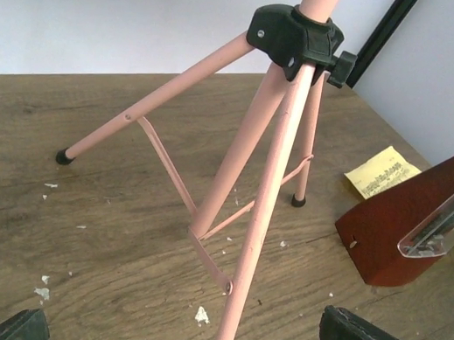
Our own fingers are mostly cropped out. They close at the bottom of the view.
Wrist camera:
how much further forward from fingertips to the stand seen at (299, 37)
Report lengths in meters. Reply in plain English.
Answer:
In the pointing direction, the distance still to close between the jaws and the stand seen at (299, 37) is 0.152 meters.
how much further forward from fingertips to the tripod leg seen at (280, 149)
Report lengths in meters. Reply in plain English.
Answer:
In the pointing direction, the distance still to close between the jaws and the tripod leg seen at (280, 149) is 0.138 meters.
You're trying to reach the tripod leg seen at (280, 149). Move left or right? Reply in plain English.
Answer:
The tripod leg seen at (280, 149) lies to the gripper's right.
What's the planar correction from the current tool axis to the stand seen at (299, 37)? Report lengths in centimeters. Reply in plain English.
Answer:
To line the gripper up with the stand seen at (299, 37) in its own frame, it should move 6.9 centimeters right and 7.7 centimeters up.
